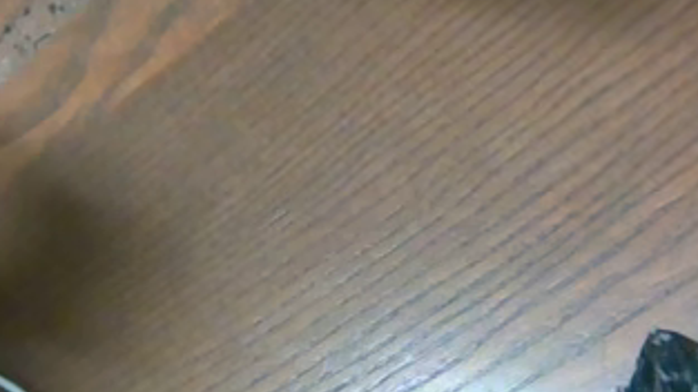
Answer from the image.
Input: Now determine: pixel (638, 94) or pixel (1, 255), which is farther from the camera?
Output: pixel (1, 255)
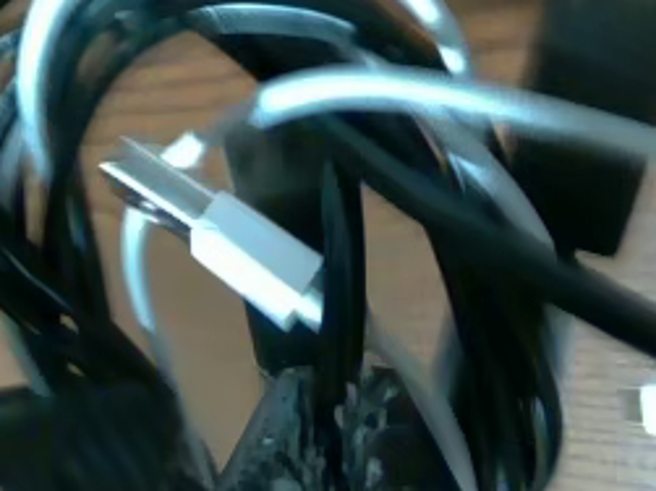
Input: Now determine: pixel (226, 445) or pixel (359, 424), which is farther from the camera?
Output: pixel (226, 445)
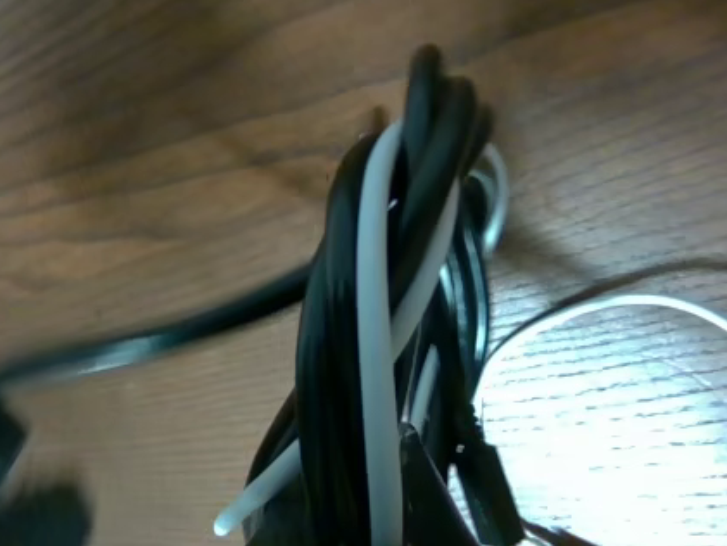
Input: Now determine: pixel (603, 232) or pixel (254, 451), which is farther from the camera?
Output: pixel (254, 451)
